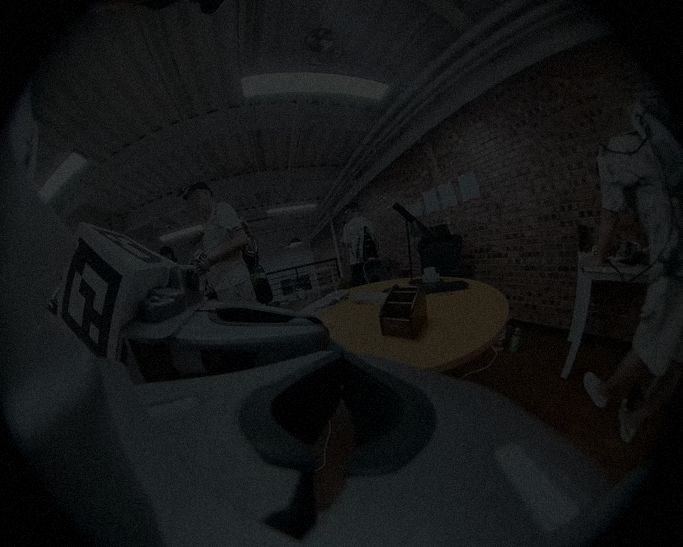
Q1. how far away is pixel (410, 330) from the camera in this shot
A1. From the lens, pixel (410, 330) is about 1.3 ft away.

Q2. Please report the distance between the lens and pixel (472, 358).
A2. From the viewpoint of this photo, pixel (472, 358) is 0.9 ft away.

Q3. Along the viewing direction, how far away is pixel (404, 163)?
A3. The camera depth at pixel (404, 163) is 6.9 ft.

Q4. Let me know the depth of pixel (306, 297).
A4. The distance from the camera to pixel (306, 297) is 14.8 ft.

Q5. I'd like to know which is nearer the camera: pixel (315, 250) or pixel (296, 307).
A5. The nearer to the camera, of pixel (315, 250) and pixel (296, 307), is pixel (296, 307).

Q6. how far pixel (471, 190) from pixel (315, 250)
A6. The segment joining pixel (471, 190) and pixel (315, 250) has a length of 14.8 ft.

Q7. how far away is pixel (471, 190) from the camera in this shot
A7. Seen from the camera, pixel (471, 190) lies at a depth of 4.5 ft.

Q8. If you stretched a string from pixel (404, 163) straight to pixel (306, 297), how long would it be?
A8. Pixel (404, 163) and pixel (306, 297) sit about 12.9 ft from each other.

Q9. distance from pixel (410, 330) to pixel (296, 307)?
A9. Between pixel (410, 330) and pixel (296, 307), the distance is 12.2 ft.

